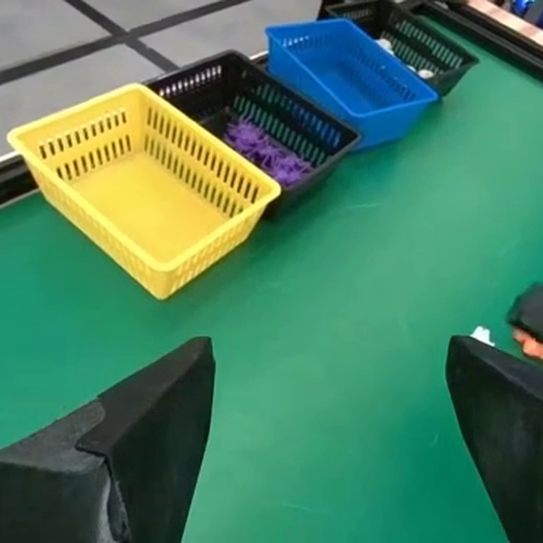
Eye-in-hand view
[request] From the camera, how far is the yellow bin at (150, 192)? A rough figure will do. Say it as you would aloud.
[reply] thirty-seven centimetres
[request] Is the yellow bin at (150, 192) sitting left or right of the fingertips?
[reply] left
